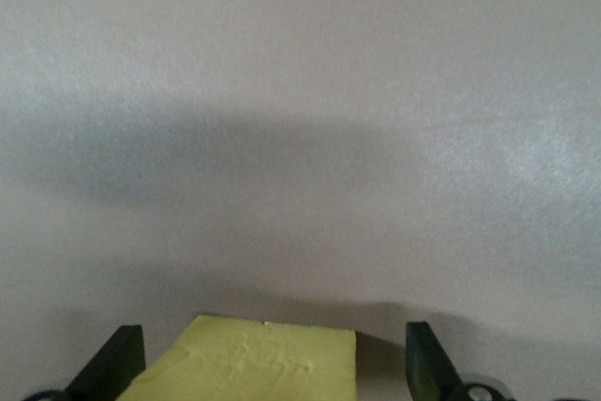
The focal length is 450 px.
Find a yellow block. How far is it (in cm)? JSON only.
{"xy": [235, 380], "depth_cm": 12.3}
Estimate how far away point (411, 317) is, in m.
0.160
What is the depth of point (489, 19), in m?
0.156
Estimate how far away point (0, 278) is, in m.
0.177
